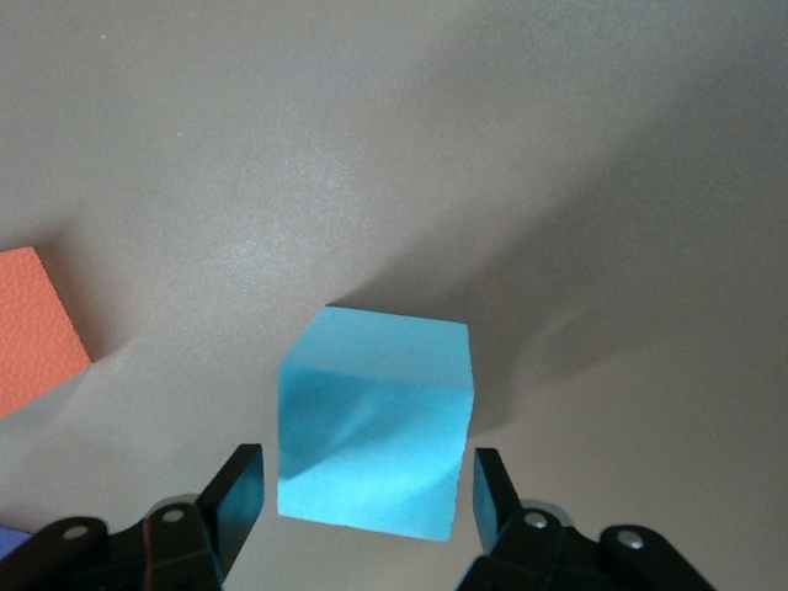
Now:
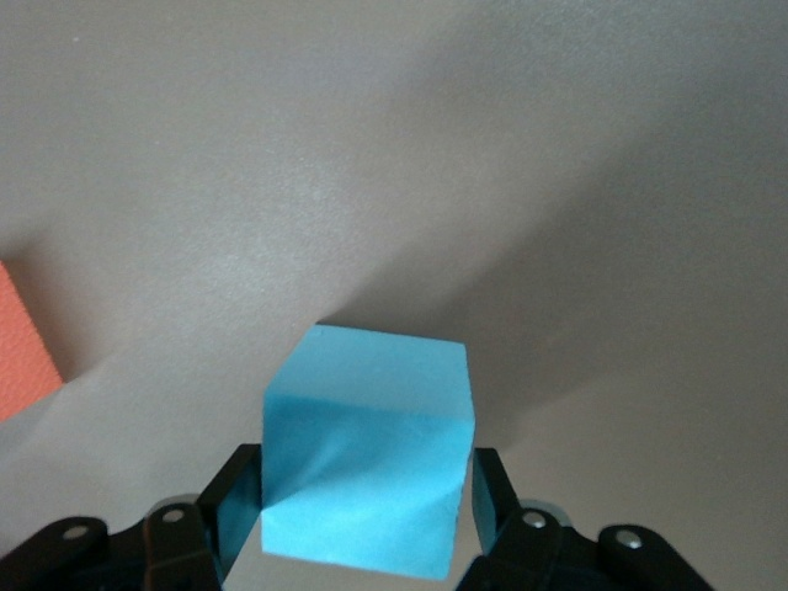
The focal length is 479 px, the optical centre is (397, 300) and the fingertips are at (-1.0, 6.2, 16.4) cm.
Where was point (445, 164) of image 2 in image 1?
[452, 154]
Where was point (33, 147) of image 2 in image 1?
[63, 139]
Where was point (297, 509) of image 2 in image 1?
[310, 473]
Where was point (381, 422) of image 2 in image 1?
[387, 392]
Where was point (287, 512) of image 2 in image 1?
[301, 477]
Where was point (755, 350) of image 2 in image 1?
[749, 331]
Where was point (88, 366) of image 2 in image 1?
[114, 346]
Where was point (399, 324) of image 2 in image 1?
[407, 306]
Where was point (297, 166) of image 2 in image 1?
[311, 156]
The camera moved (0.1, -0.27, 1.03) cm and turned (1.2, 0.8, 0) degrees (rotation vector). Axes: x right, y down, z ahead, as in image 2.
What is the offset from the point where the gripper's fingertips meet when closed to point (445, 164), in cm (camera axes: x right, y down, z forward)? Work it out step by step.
In image 1: (452, 154)
Lens distortion: small
With the camera's turn undone = (452, 154) rotated by (-1.2, -0.8, 0) degrees = (445, 165)
Parallax in y = 165 - 164 = 1 px, too small to triangulate
Depth by eye ≈ 17.0 cm
Right of the camera = (x - centre x) * depth / focal length = (445 - 397) * 17.0 / 479 = 1.7 cm
Down from the camera = (y - centre y) * depth / focal length = (164 - 300) * 17.0 / 479 = -4.8 cm
From the fingertips = (right, down, depth) - fingertips = (1.7, -4.8, 17.0) - (-1.0, 6.2, 16.4) = (2.7, -11.0, 0.6) cm
Is that point where the fingertips would close? no
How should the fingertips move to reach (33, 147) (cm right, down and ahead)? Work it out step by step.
In image 1: (63, 139)
Lens distortion: small
With the camera's turn undone = (63, 139) rotated by (-1.2, -0.8, 0) degrees = (55, 149)
Parallax in x = 55 - 33 = 22 px
Pixels from centre = 55 - 397 = -342 px
Depth = (focal length * move right - pixels from centre * move ahead) / parallax = (479 * 0.1 - (-342) * 1.03) / 22 = (47.9 - (-352.26)) / 22 = 400.16 / 22 = 18.2 cm
Right of the camera ≈ -14.0 cm
Down from the camera ≈ -5.9 cm
From the fingertips = (right, down, depth) - fingertips = (-14.0, -5.9, 18.2) - (-1.0, 6.2, 16.4) = (-13.0, -12.1, 1.8) cm
Is that point where the fingertips would close? no
